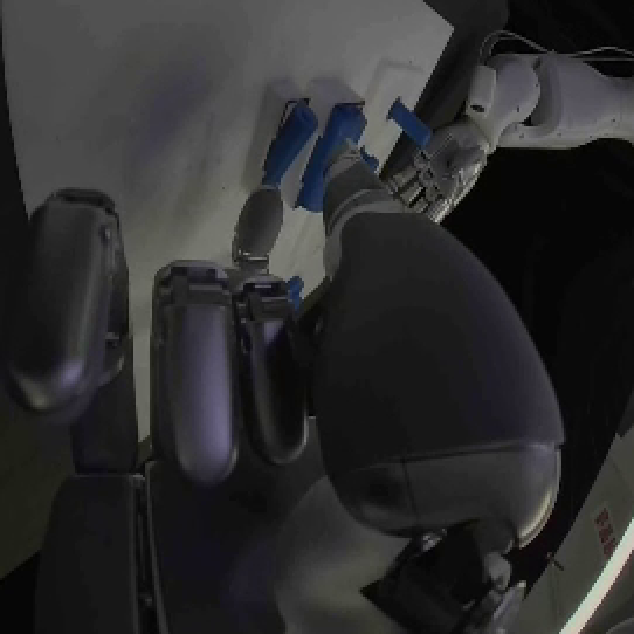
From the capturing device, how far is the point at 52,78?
0.190 feet

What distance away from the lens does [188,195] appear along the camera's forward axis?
0.141 metres

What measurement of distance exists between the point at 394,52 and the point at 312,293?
364mm

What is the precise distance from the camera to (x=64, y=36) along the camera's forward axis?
53 mm

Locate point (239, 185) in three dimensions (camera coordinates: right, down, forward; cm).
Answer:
(-4.5, -6.0, 17.1)

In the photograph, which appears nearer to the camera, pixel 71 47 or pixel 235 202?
pixel 71 47

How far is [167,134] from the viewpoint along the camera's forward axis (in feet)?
0.351

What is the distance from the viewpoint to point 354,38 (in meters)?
0.157

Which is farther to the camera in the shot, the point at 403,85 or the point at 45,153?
the point at 403,85

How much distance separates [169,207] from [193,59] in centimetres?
6.0

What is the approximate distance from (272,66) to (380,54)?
11.1 centimetres

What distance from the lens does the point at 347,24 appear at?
14.3 cm

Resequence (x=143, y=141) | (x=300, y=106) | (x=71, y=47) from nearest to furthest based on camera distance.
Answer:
(x=71, y=47)
(x=143, y=141)
(x=300, y=106)

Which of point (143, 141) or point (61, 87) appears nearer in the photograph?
point (61, 87)

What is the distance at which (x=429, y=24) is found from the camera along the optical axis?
21.8 cm

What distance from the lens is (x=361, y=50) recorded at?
170 millimetres

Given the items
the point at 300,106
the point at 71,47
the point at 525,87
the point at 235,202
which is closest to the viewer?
the point at 71,47

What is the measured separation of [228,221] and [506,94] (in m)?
0.402

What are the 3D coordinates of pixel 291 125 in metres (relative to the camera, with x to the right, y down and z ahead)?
(-0.012, -0.074, 0.139)

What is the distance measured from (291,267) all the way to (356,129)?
0.192 metres

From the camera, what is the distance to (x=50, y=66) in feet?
0.182

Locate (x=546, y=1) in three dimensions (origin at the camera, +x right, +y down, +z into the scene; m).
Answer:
(0.938, -0.932, 0.768)
